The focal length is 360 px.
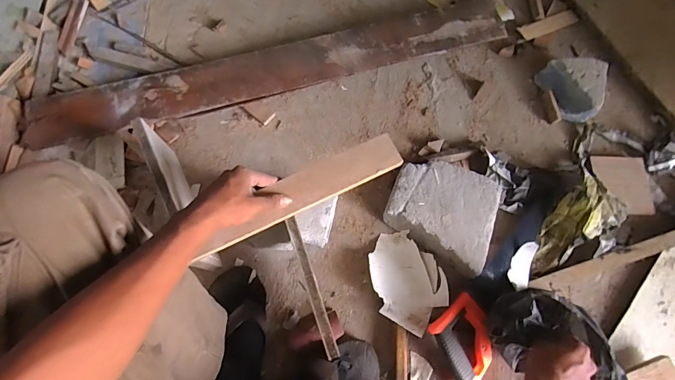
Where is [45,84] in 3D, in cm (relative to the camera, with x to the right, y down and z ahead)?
(-65.2, -23.4, 79.0)

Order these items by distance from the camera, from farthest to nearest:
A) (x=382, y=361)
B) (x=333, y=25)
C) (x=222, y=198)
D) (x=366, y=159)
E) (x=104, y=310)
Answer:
(x=333, y=25) → (x=382, y=361) → (x=366, y=159) → (x=222, y=198) → (x=104, y=310)

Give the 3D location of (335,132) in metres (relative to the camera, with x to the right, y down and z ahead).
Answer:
(-0.004, -0.131, 0.818)

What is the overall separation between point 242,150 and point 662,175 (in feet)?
3.010

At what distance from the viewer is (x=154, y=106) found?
0.746 m

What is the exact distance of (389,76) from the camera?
2.840 ft

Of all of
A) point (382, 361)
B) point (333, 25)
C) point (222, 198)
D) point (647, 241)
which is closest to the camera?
point (222, 198)

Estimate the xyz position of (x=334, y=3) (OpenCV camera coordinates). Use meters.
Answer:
(-0.009, -0.480, 0.926)

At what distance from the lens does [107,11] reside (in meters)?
0.865

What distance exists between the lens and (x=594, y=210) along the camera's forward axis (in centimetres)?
71.7

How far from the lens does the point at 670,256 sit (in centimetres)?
73.6

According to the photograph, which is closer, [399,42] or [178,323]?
[178,323]

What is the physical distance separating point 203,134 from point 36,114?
0.325m

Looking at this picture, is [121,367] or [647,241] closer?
[121,367]

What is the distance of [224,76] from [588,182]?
770mm

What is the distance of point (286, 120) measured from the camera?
0.816 meters

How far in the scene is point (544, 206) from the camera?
0.766 m

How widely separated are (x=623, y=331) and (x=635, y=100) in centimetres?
53.1

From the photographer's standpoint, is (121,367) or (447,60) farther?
(447,60)

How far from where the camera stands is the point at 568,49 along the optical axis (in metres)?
0.916

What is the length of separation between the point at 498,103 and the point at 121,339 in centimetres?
84.6

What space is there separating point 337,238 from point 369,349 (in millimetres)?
211

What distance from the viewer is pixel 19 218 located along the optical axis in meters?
0.324
